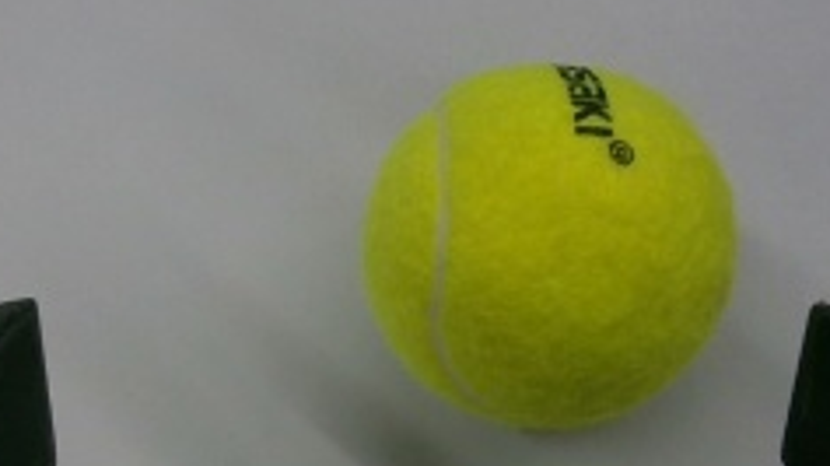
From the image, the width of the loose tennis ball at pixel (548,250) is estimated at 6.0 cm.
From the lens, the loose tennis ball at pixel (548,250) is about 11.0 cm away.
